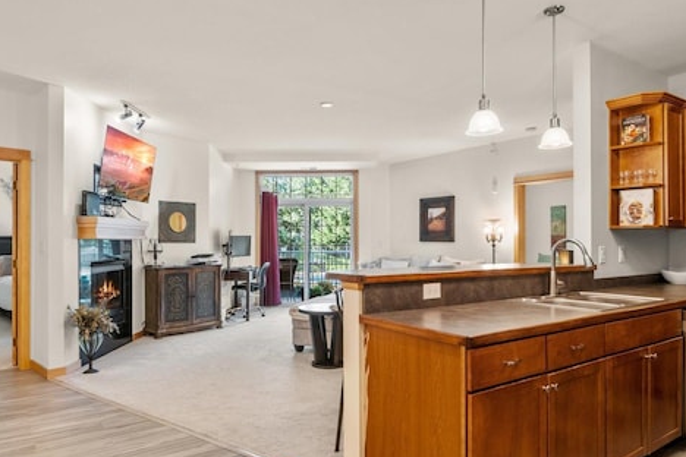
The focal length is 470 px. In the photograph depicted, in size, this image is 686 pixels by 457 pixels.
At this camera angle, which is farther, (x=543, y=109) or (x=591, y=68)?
(x=543, y=109)

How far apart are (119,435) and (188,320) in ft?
11.1

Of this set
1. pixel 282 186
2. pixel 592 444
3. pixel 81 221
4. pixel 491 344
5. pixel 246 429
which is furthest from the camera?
pixel 282 186

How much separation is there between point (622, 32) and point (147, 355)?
5.19 m

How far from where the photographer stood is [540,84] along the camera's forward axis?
4463 mm

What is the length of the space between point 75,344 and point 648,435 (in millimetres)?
4679

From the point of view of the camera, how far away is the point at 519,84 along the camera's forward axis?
4459mm

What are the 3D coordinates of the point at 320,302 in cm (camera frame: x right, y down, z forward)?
(-26, 82, 519)

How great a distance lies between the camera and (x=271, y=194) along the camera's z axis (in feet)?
29.6

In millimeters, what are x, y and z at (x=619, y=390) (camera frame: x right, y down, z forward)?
(1307, 772, 2272)

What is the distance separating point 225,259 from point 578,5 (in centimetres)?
629

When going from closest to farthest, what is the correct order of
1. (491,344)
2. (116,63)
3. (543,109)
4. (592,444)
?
(491,344) < (592,444) < (116,63) < (543,109)

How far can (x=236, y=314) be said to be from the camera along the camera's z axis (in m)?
7.89

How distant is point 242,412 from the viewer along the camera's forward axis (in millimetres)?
3395

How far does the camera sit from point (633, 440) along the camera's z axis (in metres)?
2.36

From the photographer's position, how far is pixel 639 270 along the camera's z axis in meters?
3.86

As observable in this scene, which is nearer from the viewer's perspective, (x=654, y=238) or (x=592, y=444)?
(x=592, y=444)

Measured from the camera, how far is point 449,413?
1.73 metres

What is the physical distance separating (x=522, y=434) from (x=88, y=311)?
4.00 metres

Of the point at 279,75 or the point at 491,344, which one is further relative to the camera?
the point at 279,75

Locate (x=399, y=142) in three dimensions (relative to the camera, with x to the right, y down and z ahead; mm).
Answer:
(827, -1267, 7140)

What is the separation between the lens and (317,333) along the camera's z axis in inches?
186

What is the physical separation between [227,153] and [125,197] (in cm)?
273
